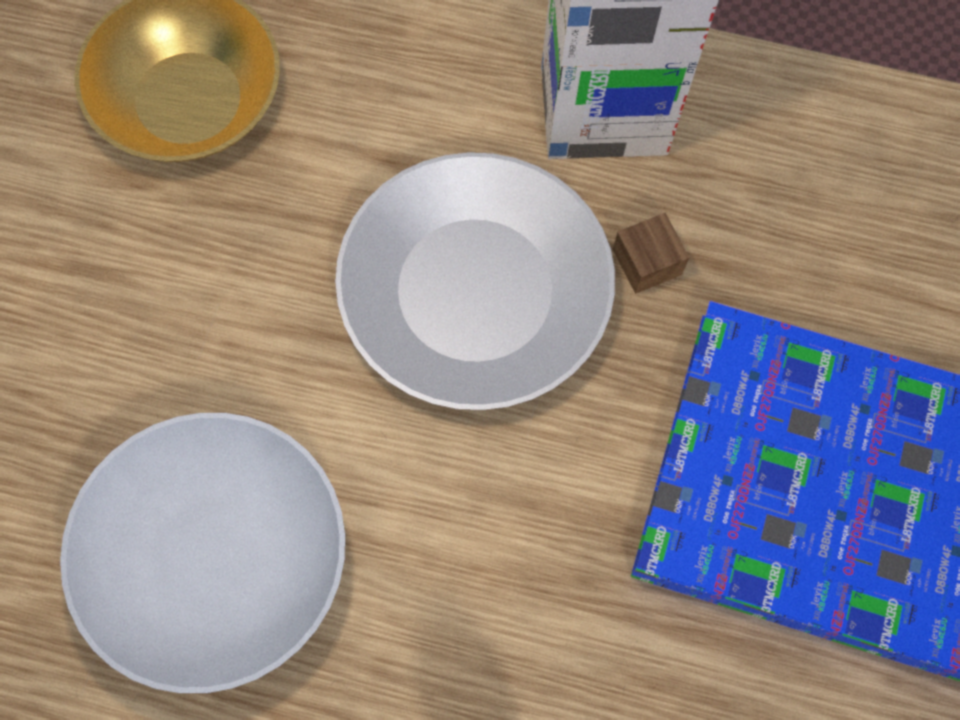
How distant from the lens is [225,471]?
717mm

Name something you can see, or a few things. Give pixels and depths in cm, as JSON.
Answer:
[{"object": "plate", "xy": [475, 281], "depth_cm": 76.4}, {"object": "block", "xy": [650, 253], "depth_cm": 74.8}]

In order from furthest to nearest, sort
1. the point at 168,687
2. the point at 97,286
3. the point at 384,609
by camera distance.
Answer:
the point at 97,286 > the point at 384,609 > the point at 168,687

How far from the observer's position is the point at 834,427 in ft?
2.351

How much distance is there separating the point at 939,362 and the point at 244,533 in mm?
427

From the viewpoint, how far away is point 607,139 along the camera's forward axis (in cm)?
77.7

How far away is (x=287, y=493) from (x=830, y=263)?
0.362 meters

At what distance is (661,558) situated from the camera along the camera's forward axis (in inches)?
27.14

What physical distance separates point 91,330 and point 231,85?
0.605ft

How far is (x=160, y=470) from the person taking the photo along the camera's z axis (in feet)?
2.332

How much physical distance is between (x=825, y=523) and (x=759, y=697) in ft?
0.338

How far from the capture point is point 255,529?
27.97 inches

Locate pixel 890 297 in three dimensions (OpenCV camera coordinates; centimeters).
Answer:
(25.4, -3.9, 77.0)

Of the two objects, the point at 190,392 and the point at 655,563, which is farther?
the point at 190,392

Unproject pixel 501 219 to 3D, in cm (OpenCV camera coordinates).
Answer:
(1.3, -8.8, 77.7)

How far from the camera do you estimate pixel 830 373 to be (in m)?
0.727

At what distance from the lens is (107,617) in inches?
26.68

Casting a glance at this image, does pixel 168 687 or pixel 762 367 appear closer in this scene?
pixel 168 687
